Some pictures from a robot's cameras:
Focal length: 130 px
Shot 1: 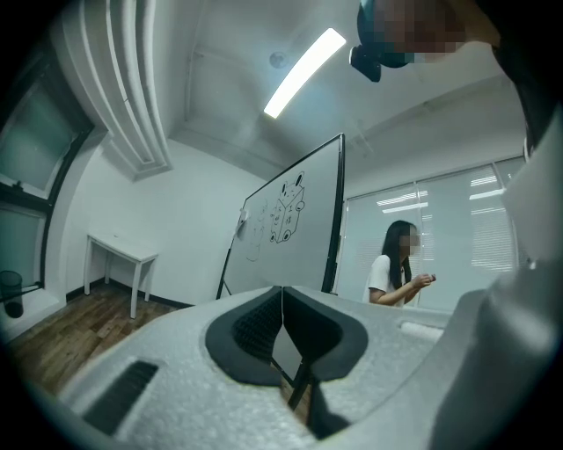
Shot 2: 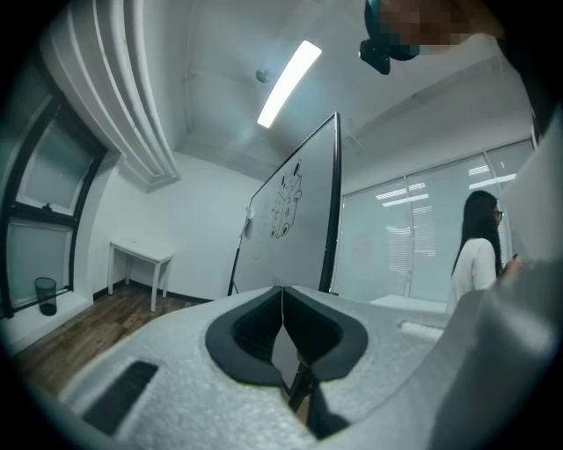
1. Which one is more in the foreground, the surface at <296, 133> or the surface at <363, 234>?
The closer one is the surface at <363, 234>.
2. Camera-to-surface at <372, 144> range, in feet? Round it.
About 6 feet from the camera.
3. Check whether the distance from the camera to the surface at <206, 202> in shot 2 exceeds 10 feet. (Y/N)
N
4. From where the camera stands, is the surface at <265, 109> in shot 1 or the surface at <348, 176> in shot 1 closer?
It's the surface at <265, 109> in shot 1.
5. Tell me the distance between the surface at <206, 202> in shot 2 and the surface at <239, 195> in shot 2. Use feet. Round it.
Close to 2 feet.
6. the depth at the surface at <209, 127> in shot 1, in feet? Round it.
Looks like 7 feet.
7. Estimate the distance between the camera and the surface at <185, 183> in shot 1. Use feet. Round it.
Looks like 6 feet.
